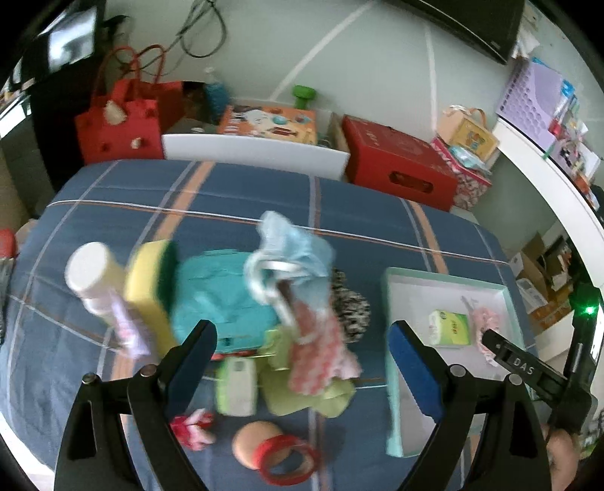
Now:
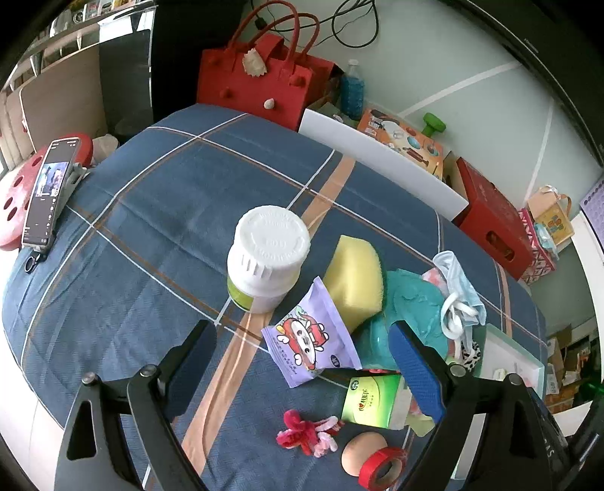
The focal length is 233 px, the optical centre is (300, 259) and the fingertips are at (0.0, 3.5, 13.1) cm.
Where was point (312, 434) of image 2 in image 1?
[182, 428]
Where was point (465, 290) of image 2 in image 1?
[292, 245]
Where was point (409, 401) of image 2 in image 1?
[249, 383]
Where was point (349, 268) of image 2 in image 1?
[133, 271]
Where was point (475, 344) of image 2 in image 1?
[357, 298]
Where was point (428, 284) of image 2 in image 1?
[239, 255]
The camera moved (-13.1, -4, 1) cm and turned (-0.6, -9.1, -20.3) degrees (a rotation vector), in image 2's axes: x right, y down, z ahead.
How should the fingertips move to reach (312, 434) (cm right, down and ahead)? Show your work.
Match in image 1: (182, 428)
Lens distortion: too large to triangulate
Estimated depth ≈ 15.3 cm
Right of the camera ≈ 0.9 cm
Down from the camera ≈ 14.4 cm
From the fingertips = (right, down, depth) - fingertips = (0.9, 14.4, 15.3) - (0.0, 3.5, 13.1) = (0.9, 10.9, 2.2) cm
Between the fingers? no
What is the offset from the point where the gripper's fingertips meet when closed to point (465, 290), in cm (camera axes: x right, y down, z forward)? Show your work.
Match in image 1: (292, 245)
Lens distortion: too large to triangulate
Estimated depth ≈ 18.2 cm
Right of the camera ≈ 15.9 cm
Down from the camera ≈ 3.0 cm
From the fingertips = (right, down, depth) - fingertips = (15.9, 3.0, 18.2) - (0.0, 3.5, 13.1) = (15.9, -0.5, 5.1) cm
Between the fingers? no
